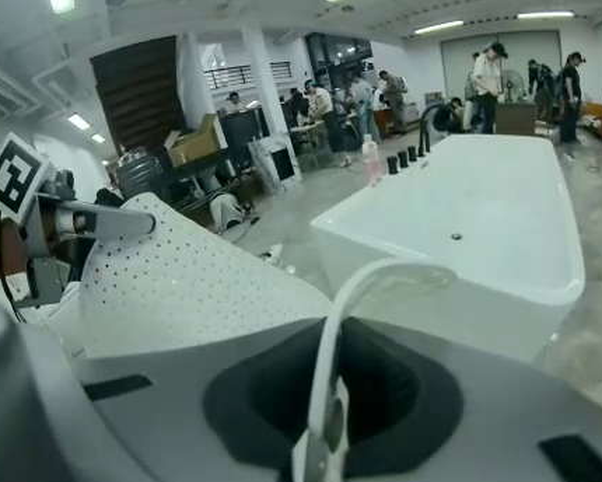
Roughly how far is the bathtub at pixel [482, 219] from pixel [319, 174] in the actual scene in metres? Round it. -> 2.65 meters
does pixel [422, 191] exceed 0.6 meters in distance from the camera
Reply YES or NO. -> YES
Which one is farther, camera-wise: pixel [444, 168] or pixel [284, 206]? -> pixel [284, 206]
